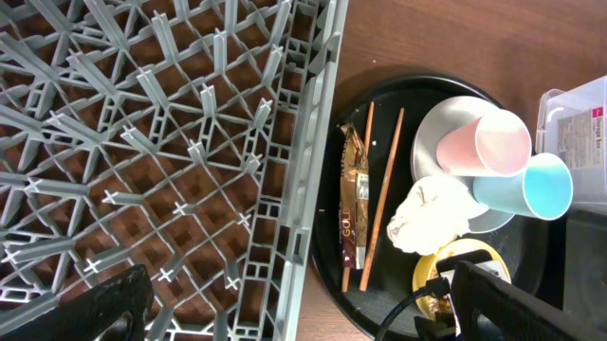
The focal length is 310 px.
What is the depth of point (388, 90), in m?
0.408
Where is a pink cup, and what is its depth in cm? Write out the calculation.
Pixel: (484, 150)
Opposite edges: (483, 175), (484, 114)
Span in pixels = √((484 - 483)² + (175 - 114)²) = 61 px
Actual span ≈ 6.8 cm
Distance = focal length · actual span / span in pixels = 310 · 6.8 / 61 = 34.6 cm
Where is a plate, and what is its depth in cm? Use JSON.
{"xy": [450, 115], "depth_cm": 41.6}
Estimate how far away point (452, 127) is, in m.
0.421
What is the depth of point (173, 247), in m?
0.322
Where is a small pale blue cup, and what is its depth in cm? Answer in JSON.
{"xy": [532, 194], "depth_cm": 36.6}
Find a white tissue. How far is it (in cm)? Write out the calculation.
Pixel: (429, 222)
Opposite edges: (390, 238), (466, 192)
Span in pixels = √((466 - 390)² + (238 - 192)²) = 89 px
Actual span ≈ 10.8 cm
Distance = focal length · actual span / span in pixels = 310 · 10.8 / 89 = 37.6 cm
